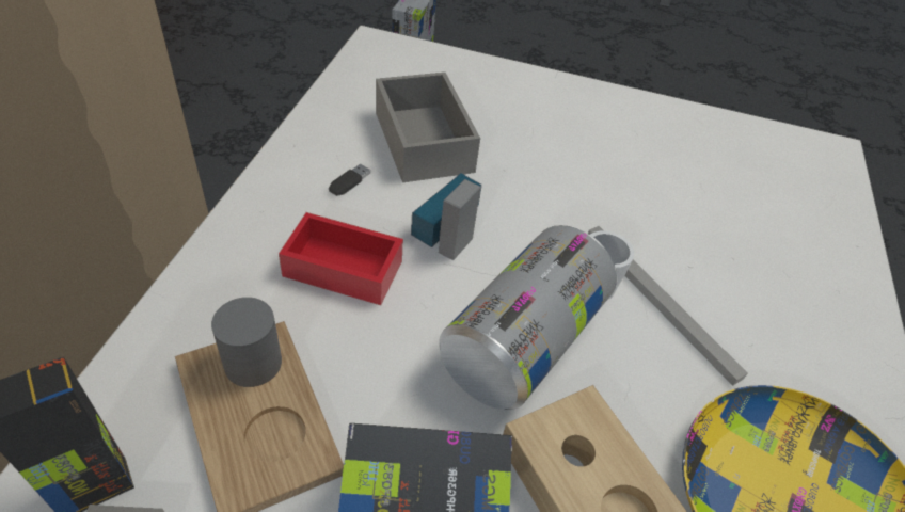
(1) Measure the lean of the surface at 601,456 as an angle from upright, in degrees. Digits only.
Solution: 88
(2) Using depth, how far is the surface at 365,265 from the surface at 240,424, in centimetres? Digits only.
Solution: 14.9
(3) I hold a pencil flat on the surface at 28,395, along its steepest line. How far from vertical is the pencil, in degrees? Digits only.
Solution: 90
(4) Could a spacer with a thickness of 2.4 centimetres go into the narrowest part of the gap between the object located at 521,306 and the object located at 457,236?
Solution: yes
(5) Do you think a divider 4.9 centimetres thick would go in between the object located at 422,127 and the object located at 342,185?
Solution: no
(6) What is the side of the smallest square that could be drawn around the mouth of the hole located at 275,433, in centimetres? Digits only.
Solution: 3.6
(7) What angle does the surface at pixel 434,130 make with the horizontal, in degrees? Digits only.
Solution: 0
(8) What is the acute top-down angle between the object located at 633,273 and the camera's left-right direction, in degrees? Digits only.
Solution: 59
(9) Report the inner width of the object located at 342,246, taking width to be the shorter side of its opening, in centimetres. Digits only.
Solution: 3.6
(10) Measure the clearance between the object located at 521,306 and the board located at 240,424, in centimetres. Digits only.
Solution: 8.0
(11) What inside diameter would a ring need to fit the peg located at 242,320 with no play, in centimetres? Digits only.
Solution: 3.6
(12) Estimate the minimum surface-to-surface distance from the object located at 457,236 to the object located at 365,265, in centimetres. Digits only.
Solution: 2.9
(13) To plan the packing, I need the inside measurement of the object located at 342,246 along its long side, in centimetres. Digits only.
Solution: 6.8
